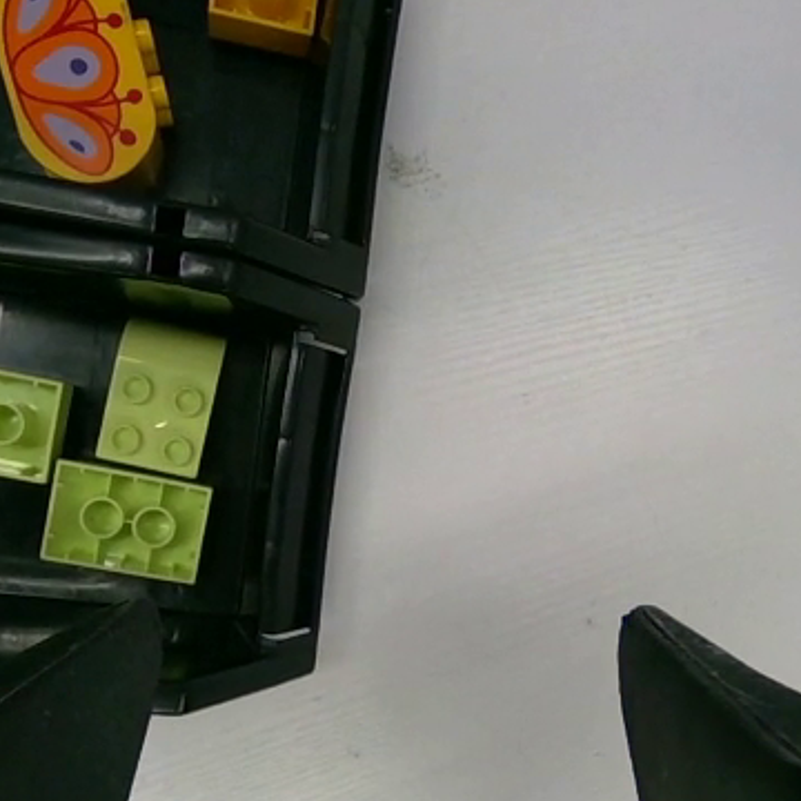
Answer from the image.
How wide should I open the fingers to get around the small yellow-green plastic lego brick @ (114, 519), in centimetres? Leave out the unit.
3.1
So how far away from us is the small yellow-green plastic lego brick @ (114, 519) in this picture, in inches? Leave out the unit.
10.6
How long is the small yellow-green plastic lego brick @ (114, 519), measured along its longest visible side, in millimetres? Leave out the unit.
46
